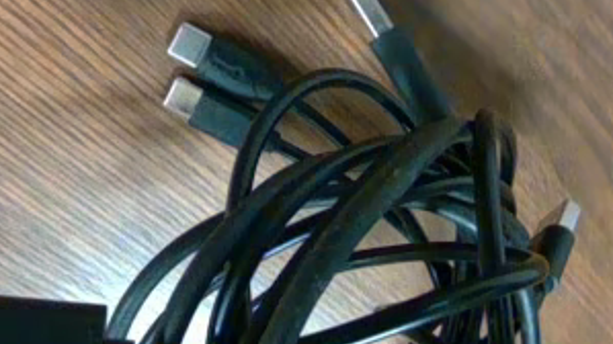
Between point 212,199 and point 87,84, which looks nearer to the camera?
point 87,84

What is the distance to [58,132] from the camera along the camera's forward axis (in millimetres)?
150

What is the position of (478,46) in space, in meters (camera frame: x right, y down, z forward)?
(0.044, -0.032, 0.175)

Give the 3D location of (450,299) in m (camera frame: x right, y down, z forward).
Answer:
(0.024, 0.022, 0.116)

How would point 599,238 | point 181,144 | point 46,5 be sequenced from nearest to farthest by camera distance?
point 46,5
point 181,144
point 599,238

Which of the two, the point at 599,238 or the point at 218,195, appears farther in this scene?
the point at 599,238

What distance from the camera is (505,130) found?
18.4 cm

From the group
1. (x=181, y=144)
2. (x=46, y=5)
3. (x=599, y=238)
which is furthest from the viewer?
(x=599, y=238)

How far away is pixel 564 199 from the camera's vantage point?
0.677ft

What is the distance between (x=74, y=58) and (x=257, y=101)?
1.69 inches

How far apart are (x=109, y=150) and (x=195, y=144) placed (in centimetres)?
2.1

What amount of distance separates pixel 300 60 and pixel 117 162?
0.050 meters

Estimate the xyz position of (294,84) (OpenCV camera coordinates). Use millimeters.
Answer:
(-3, -19, 148)

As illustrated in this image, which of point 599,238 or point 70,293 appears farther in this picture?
point 599,238

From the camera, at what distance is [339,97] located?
0.168 meters

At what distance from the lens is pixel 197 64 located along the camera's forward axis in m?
0.152

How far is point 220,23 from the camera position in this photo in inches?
5.98

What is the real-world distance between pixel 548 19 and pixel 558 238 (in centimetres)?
6.0

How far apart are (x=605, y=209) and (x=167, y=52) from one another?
0.145m

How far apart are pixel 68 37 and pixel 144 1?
1.8 centimetres

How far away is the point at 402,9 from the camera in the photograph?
164mm

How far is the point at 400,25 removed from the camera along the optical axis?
0.539 feet

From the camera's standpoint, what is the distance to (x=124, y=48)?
5.80 inches
